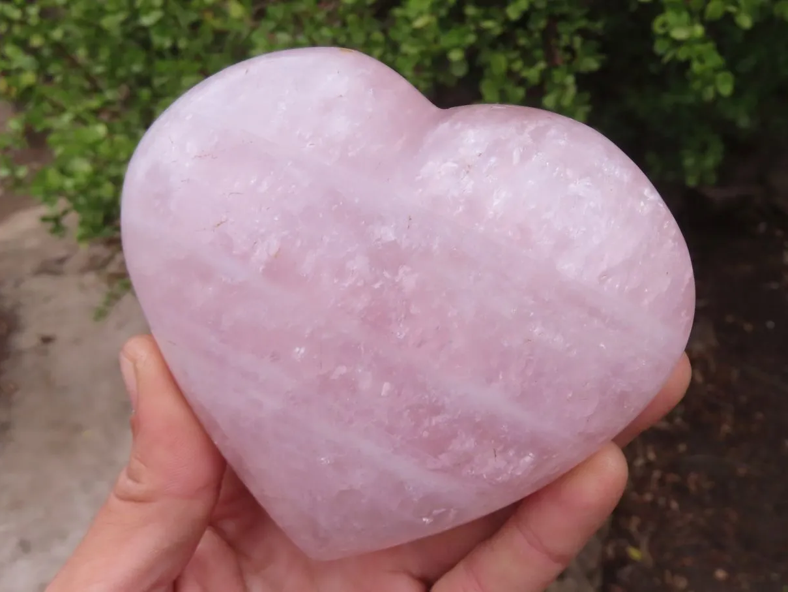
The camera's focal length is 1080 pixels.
<question>How wide must the gripper open to fit around the polished rose quartz heart at 397,294?</question>
<answer>Around 13.0cm</answer>
<question>For this image, determine the depth of the polished rose quartz heart at 397,294.</question>
<answer>Around 24.6cm</answer>
